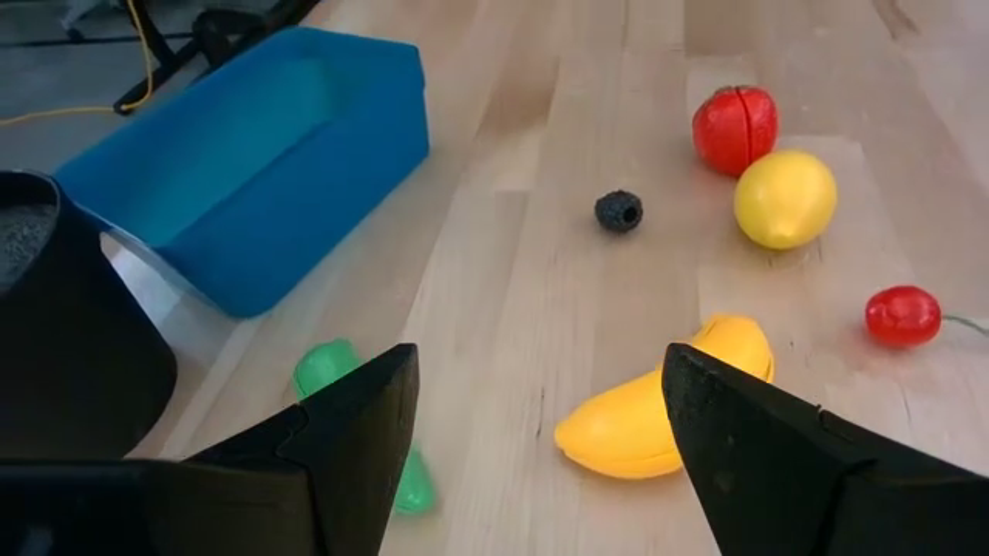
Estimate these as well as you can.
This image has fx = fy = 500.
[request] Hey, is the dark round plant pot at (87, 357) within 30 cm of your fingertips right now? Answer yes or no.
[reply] Yes
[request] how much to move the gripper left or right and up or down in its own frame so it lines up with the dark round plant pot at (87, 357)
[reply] 17.0 cm left, then 3.7 cm down
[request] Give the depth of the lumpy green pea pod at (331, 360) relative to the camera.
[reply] 20.7 cm
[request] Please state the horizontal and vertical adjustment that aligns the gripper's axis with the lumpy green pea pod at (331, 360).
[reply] 8.0 cm left, then 4.6 cm down
